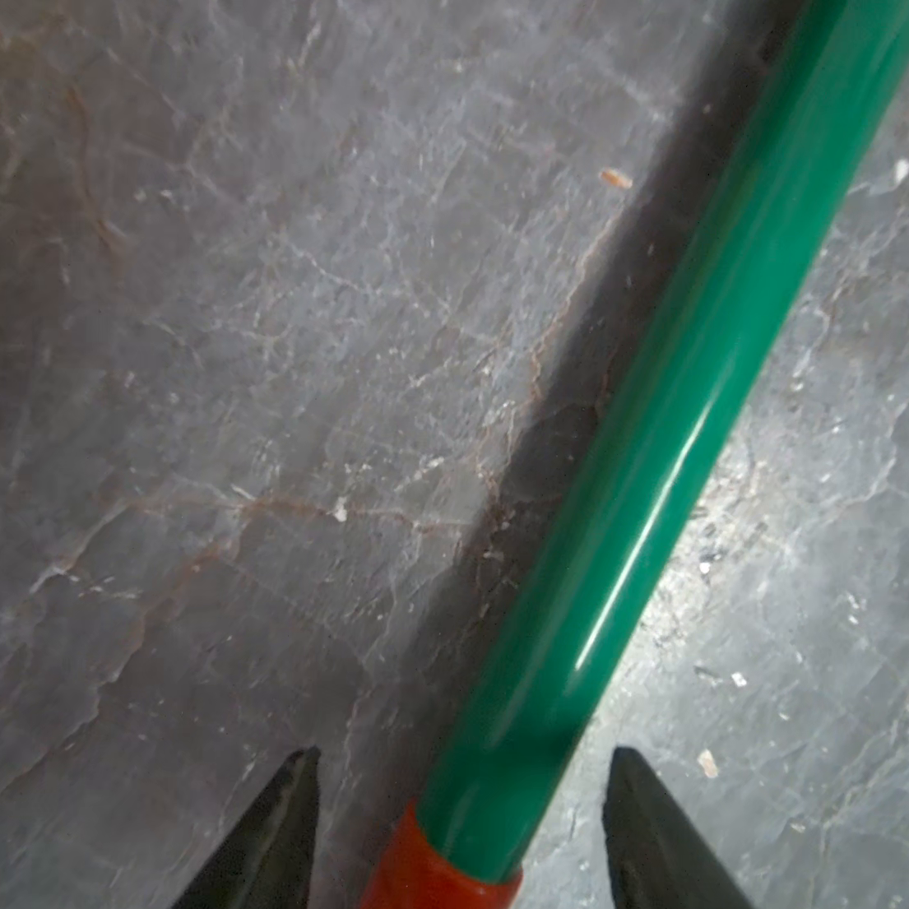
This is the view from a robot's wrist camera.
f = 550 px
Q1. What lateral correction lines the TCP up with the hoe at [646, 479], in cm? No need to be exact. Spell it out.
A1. Three centimetres right

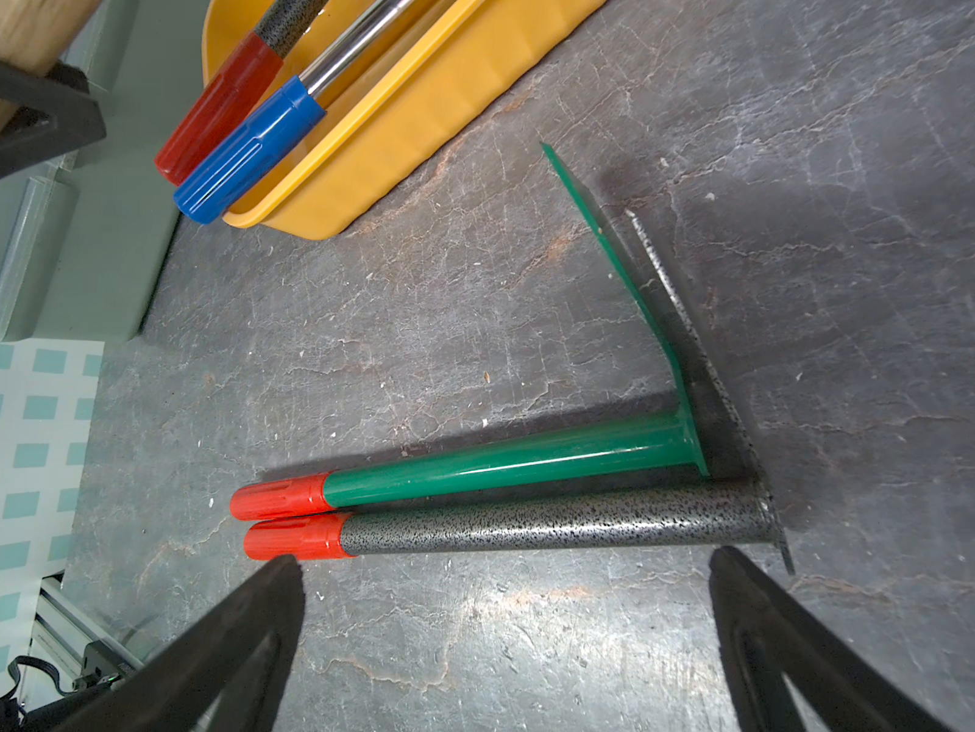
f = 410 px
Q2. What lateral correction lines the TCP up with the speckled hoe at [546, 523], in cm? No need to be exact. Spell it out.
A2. Two centimetres right

